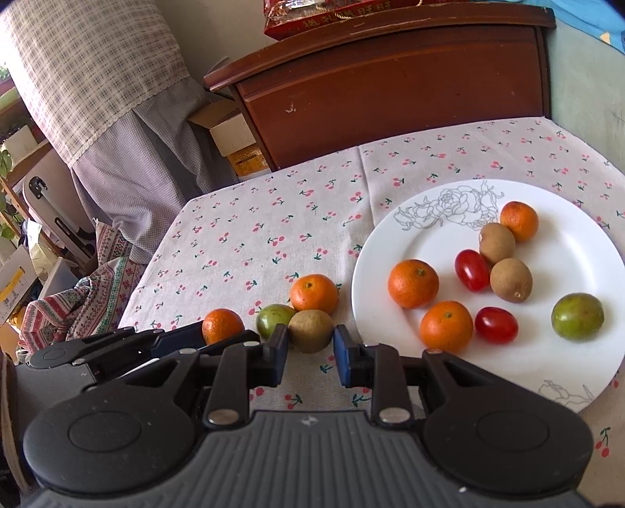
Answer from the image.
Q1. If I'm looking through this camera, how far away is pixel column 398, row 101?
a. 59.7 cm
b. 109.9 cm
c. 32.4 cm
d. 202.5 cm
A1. c. 32.4 cm

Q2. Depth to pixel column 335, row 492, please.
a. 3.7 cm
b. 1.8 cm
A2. a. 3.7 cm

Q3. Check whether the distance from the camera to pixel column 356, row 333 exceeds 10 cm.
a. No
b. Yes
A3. b. Yes

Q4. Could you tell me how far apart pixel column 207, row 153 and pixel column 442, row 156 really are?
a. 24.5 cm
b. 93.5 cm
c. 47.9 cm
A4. c. 47.9 cm

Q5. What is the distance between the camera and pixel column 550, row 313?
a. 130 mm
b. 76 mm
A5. a. 130 mm

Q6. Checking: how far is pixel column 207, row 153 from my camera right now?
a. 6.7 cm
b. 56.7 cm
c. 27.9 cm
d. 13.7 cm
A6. b. 56.7 cm

